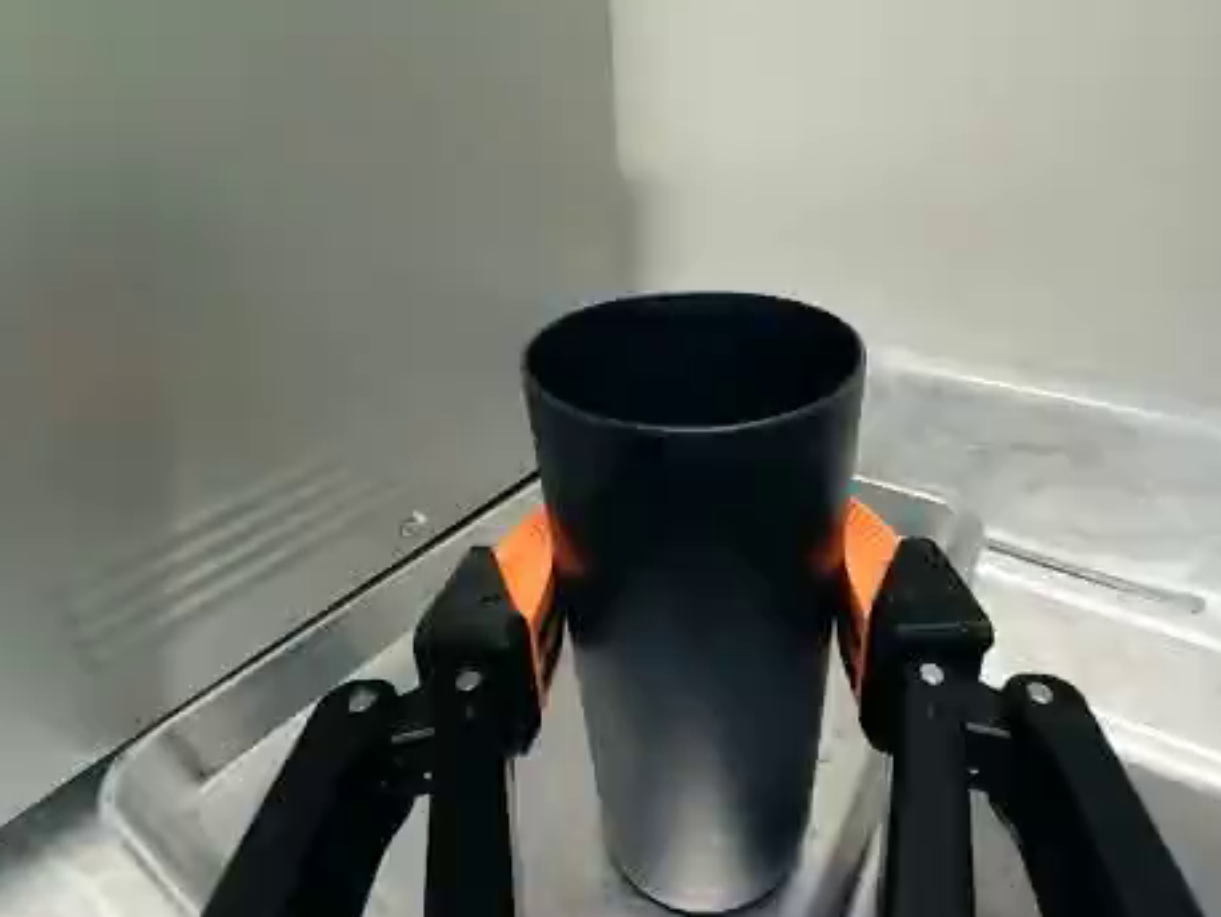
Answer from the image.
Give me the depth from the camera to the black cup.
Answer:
about 17.3 centimetres
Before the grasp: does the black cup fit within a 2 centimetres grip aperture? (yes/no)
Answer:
no
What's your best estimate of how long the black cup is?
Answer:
about 16.9 centimetres
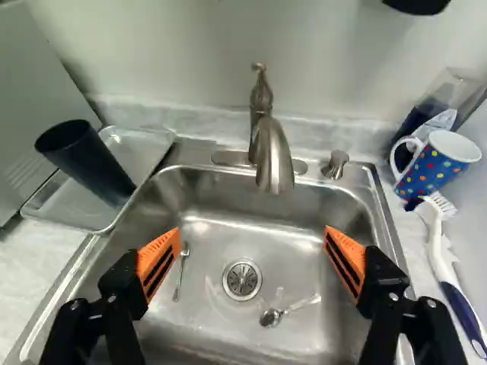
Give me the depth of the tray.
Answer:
about 42.3 centimetres
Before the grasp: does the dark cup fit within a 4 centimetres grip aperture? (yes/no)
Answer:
no
